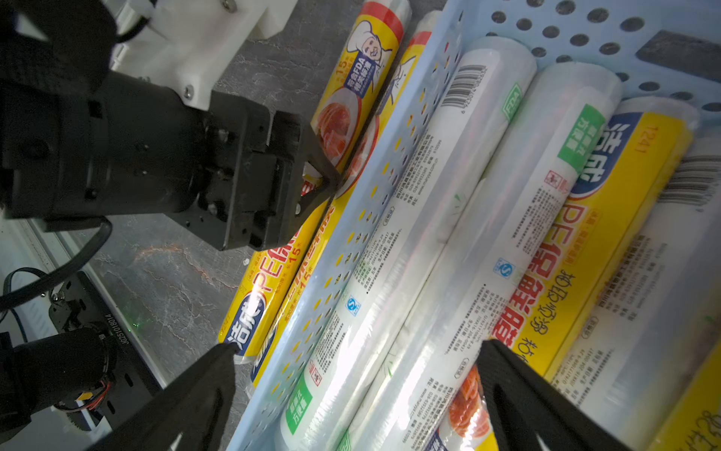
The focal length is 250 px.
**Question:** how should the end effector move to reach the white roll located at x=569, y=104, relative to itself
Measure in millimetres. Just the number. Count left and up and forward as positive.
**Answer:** -121, 78, 94

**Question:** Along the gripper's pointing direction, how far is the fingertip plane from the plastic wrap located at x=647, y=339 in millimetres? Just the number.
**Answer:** 30

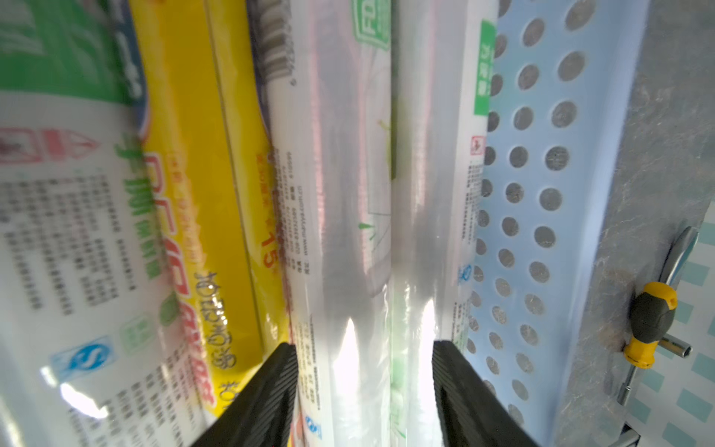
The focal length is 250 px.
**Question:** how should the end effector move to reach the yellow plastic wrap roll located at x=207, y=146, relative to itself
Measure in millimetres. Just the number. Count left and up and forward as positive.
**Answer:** 48, 71, 16

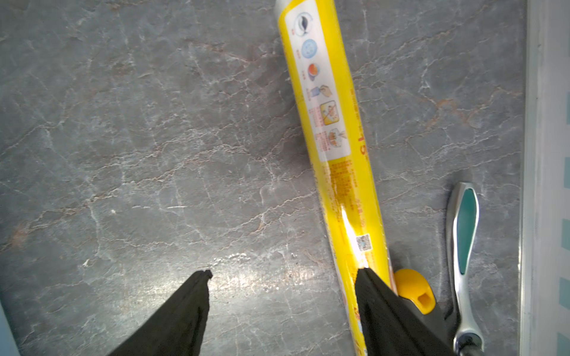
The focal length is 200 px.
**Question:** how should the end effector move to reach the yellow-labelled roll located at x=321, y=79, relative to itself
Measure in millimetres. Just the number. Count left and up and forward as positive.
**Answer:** -24, 81, 74

